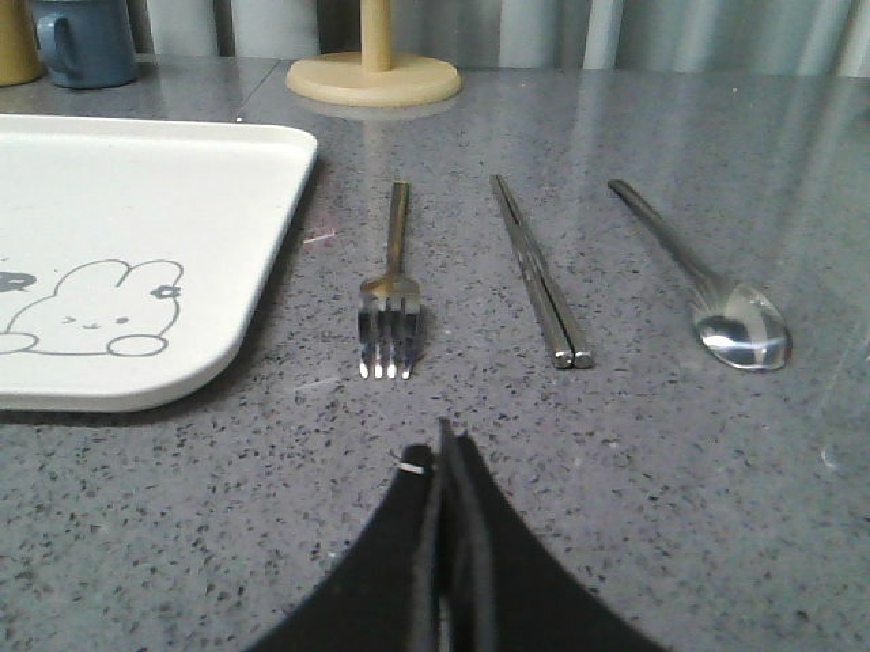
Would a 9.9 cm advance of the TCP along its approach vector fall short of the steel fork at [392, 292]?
Yes
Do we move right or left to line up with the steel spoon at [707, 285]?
Right, no doubt.
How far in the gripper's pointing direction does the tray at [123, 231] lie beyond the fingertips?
Roughly 21.4 cm.
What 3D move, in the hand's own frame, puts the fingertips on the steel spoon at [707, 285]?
The gripper should go 11.7 cm to the right, 2.3 cm down and 18.4 cm forward.
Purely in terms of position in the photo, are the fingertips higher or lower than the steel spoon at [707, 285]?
In the photo, the fingertips appear lower than the steel spoon at [707, 285].
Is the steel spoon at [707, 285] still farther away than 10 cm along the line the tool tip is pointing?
Yes
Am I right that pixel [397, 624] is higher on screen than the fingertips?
No.
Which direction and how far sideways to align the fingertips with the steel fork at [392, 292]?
About 2.0 cm to the left.
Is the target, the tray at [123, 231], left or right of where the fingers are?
Confirmed: left.
